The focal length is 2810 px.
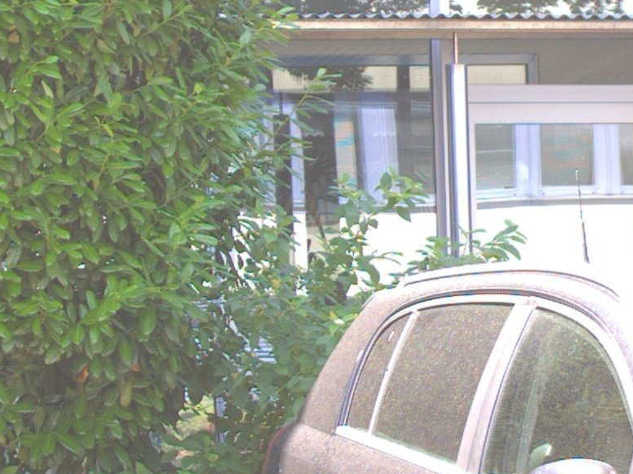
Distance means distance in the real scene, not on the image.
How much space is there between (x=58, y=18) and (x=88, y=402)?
1.55 m

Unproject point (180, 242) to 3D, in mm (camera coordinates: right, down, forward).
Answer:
(-492, 18, 10184)

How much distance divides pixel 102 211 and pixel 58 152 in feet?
0.97

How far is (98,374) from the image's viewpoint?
33.1ft

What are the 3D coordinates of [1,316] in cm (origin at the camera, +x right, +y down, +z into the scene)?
(-110, 27, 987)

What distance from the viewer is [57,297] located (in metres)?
9.94

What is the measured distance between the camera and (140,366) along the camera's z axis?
10111mm

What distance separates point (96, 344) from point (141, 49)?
1.07 meters

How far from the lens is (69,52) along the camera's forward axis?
9.83m

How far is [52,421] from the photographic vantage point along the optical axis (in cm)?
1038

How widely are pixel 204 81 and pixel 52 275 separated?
110 cm

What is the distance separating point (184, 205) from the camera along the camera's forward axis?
10.5 meters

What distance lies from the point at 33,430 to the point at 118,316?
59cm

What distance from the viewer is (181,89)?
33.6 feet

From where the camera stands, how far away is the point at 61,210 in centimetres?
991

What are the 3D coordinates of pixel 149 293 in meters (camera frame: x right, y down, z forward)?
(-0.59, 0.20, 9.95)

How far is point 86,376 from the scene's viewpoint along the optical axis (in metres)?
10.5

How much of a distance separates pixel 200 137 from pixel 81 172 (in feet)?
1.67
